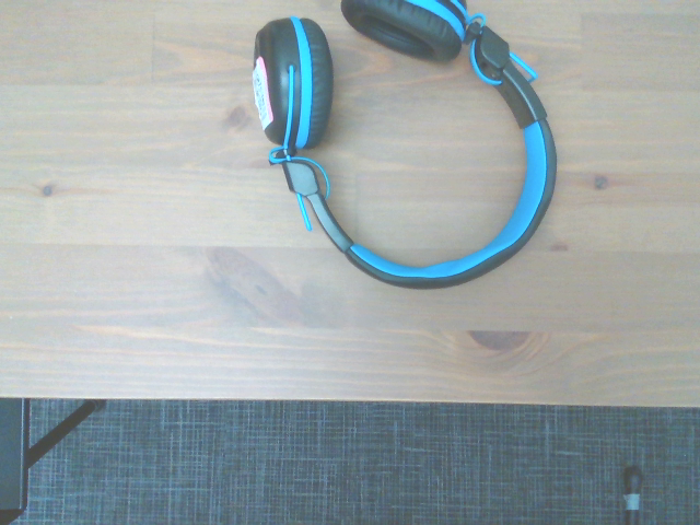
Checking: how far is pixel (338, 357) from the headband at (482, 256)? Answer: Roughly 10.0 centimeters.
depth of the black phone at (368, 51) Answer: This image doesn't seem to have a black phone in it.
